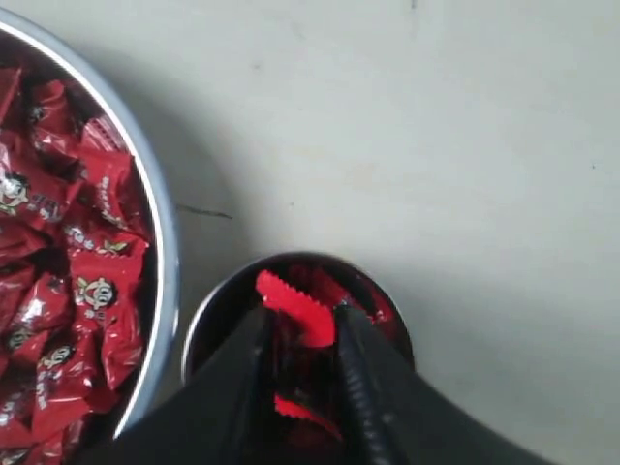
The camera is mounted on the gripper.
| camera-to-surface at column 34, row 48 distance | 19.0 cm |
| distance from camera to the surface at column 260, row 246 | 21.8 cm |
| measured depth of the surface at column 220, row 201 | 22.0 cm |
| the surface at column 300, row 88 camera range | 22.9 cm |
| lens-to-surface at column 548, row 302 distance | 21.9 cm |
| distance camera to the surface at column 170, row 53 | 22.9 cm |
